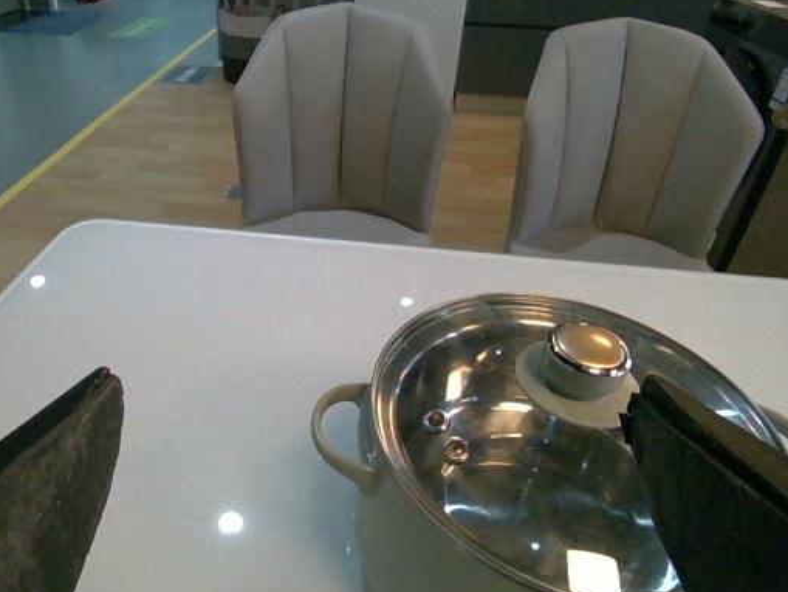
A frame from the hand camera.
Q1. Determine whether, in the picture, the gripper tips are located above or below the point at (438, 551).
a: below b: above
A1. b

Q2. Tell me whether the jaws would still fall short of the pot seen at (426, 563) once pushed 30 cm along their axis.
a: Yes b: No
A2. b

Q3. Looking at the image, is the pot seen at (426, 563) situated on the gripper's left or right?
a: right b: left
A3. a

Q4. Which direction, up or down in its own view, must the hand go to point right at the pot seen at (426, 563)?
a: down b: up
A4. a

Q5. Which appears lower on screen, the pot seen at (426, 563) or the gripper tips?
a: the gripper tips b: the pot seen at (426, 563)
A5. b

